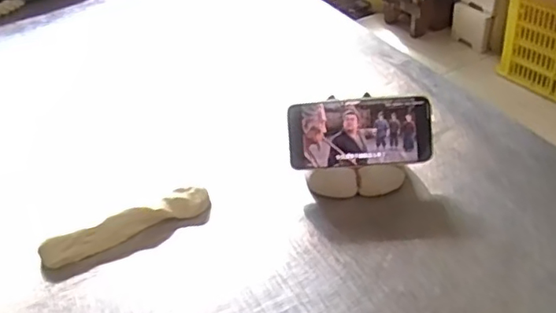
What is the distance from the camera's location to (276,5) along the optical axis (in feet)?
3.657

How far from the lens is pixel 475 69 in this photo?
7.033 ft

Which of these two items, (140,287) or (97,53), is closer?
(140,287)

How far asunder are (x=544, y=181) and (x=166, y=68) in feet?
2.134

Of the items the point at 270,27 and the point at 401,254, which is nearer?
the point at 401,254

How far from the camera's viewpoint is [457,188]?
2.054 ft

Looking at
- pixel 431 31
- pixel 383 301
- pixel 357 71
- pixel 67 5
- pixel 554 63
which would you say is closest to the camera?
pixel 383 301

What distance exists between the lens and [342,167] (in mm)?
614

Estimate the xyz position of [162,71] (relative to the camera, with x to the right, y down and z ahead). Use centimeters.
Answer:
(-20.3, -15.1, 100.8)

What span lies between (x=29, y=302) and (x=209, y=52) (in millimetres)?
616

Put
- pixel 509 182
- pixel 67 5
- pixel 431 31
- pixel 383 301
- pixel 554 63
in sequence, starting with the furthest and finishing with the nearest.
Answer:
pixel 431 31 → pixel 554 63 → pixel 67 5 → pixel 509 182 → pixel 383 301

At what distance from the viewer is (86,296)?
535mm

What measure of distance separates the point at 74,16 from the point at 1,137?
1.222 ft

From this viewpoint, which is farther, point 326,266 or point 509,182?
point 509,182

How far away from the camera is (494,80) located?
2035mm

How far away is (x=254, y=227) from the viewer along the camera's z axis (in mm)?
596

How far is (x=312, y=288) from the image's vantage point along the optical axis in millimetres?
523

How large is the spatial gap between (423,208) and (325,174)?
108 millimetres

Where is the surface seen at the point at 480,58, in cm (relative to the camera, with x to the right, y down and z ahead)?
(77.8, -37.8, 220.4)

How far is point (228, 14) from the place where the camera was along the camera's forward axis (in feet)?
3.660

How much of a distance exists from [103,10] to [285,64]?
43.0 cm

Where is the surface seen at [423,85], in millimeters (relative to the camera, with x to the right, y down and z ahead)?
(206, -101, 811)

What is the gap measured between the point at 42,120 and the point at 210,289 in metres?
0.504
